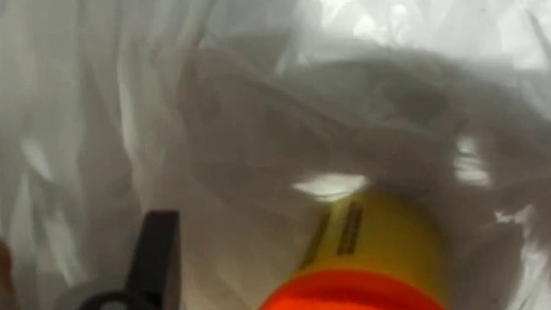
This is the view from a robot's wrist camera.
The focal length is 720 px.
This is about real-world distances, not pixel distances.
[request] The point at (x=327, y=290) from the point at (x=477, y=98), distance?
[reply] Approx. 65 mm.
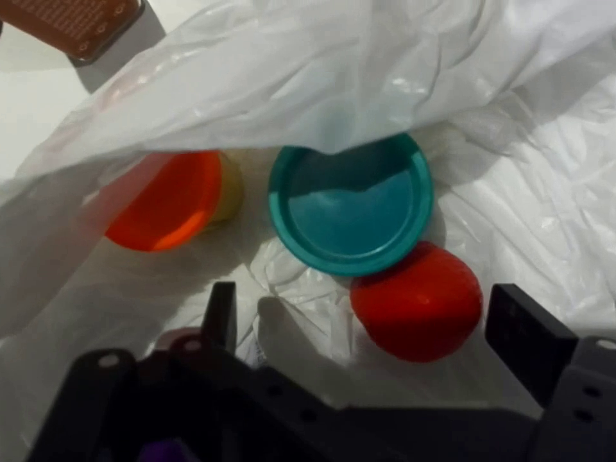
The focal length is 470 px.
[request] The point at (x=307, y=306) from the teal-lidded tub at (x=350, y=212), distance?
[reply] Approx. 63 mm.
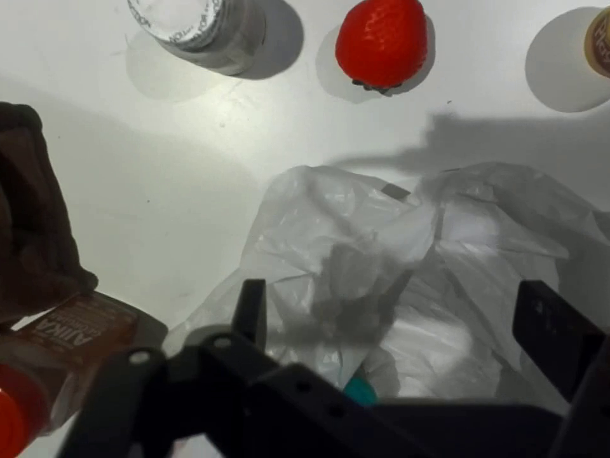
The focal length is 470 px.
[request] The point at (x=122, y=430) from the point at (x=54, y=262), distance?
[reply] Approx. 236 mm.
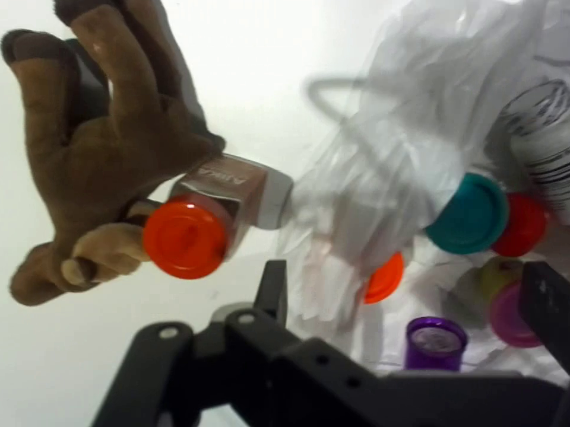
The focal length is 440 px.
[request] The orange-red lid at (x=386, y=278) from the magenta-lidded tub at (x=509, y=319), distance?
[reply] Approx. 90 mm.
